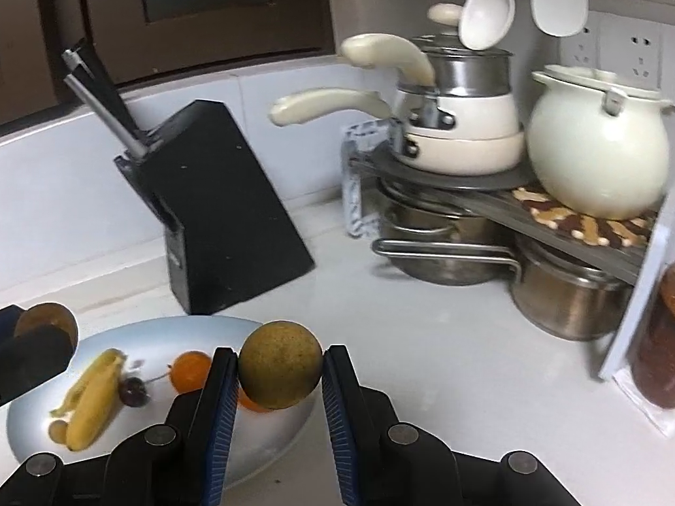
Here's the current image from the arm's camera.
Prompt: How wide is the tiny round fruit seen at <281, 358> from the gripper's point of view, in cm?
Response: approximately 2.5 centimeters

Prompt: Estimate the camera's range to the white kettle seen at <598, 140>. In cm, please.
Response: approximately 25.3 centimeters

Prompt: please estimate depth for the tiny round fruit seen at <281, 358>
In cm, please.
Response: approximately 11.2 centimeters

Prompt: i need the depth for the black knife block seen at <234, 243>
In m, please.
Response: approximately 0.445 meters

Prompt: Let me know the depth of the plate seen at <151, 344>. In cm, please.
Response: approximately 41.7 centimeters

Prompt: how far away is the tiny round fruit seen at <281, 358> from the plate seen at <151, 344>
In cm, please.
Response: approximately 34.3 centimeters

